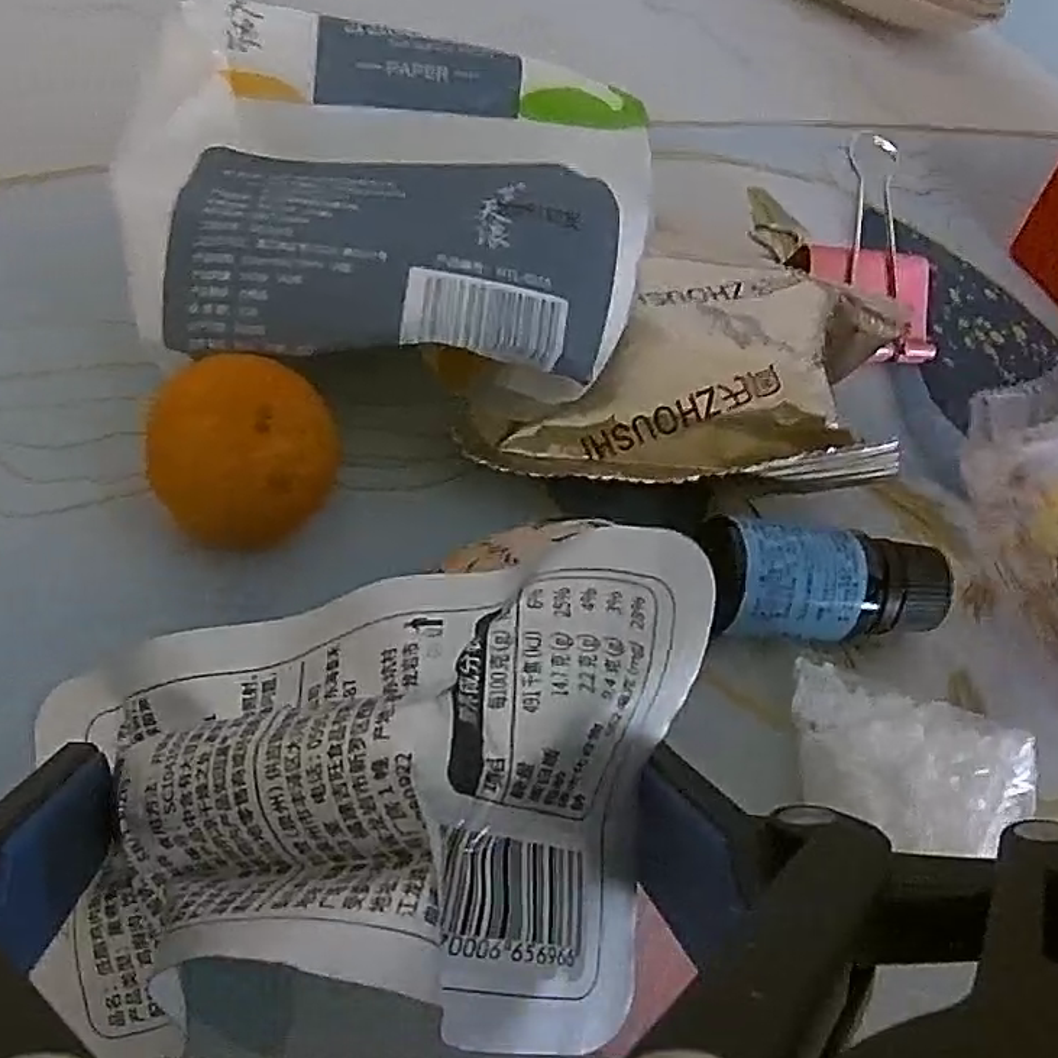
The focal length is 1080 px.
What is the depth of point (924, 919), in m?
0.080
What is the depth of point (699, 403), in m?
0.218
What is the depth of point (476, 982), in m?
0.116
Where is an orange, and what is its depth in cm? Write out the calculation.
Position in the image: (242, 447)
Endpoints: (144, 452), (342, 452)
Apparent size = 342 - 144 = 198 px
True size: about 3.7 cm
Distance from the camera = focal length * true size / apparent size = 1080 * 3.7 / 198 = 20.2 cm
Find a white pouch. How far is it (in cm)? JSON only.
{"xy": [377, 770], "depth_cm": 12.0}
